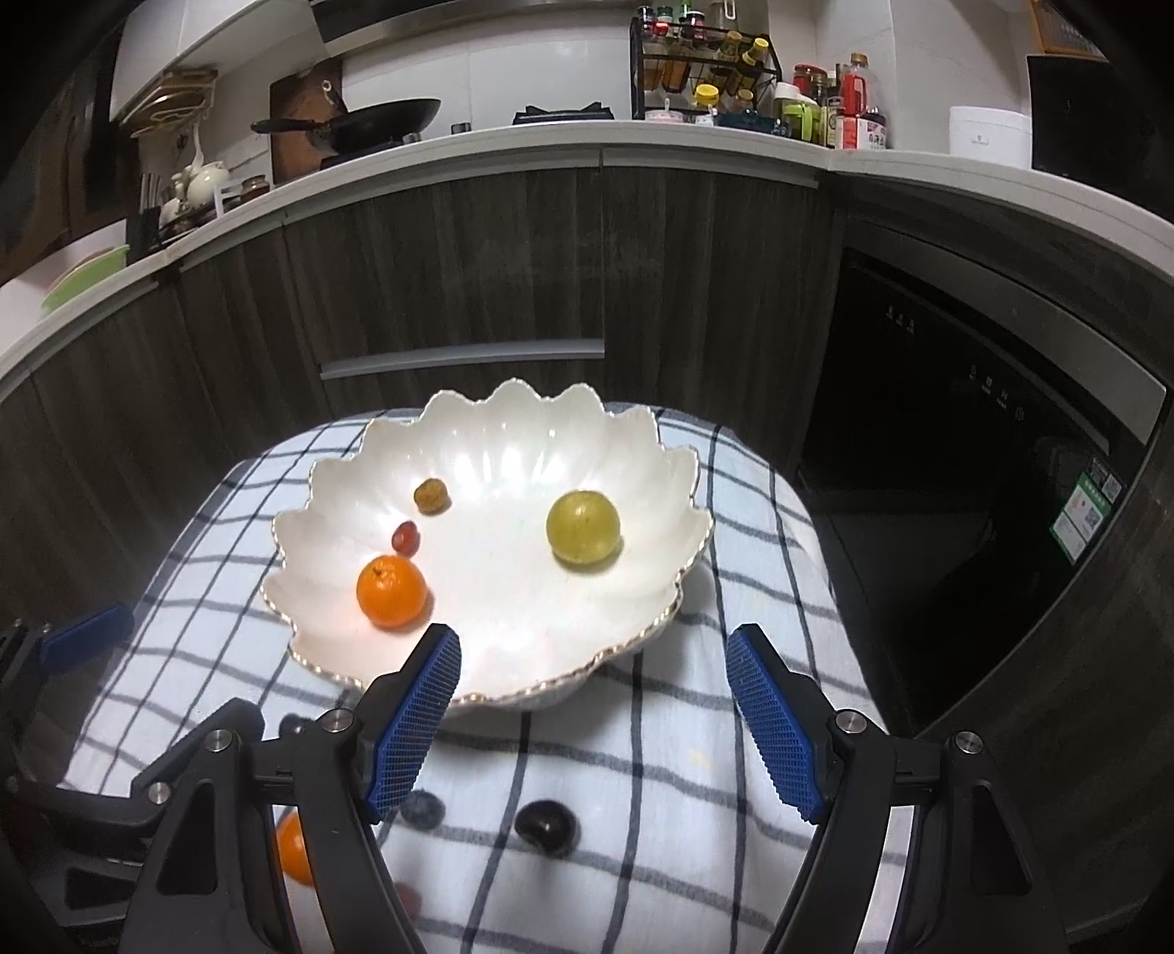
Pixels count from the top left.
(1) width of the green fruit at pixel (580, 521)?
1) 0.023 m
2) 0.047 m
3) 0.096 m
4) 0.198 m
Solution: 2
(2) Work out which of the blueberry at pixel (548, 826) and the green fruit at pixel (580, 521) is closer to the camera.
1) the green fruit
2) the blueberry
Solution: 2
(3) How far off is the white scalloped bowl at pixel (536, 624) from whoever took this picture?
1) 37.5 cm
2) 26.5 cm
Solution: 2
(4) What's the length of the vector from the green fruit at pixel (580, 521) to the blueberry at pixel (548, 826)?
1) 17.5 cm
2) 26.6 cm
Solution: 1
